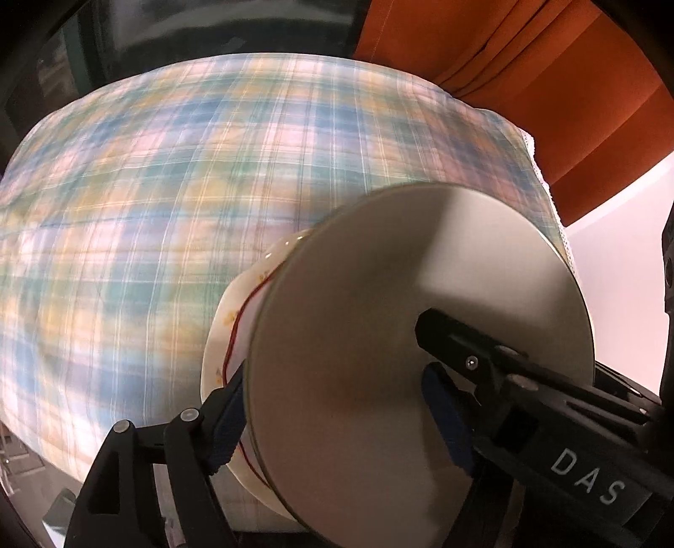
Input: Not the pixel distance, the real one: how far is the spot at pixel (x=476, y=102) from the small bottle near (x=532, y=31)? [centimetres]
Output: I don't see a small bottle.
Input: What's the depth to the spot at pixel (x=535, y=160)? [centimetres]
Output: 38.2 centimeters
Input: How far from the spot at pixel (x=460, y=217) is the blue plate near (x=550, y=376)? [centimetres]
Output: No blue plate in view, so I can't say.
